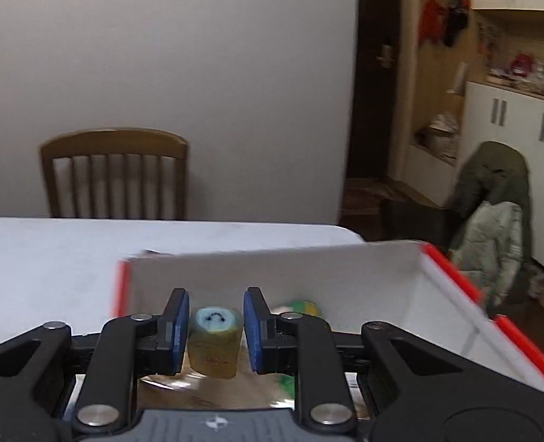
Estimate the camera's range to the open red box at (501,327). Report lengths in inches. 9.9 inches
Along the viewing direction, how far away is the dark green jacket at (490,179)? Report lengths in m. 1.255 meters
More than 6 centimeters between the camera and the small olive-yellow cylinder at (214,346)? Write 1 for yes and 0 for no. 1
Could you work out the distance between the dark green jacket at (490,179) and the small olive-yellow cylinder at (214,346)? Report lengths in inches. 54.9 inches
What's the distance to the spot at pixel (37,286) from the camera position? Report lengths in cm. 40.9 centimeters
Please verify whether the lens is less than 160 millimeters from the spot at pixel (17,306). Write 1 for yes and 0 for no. 0
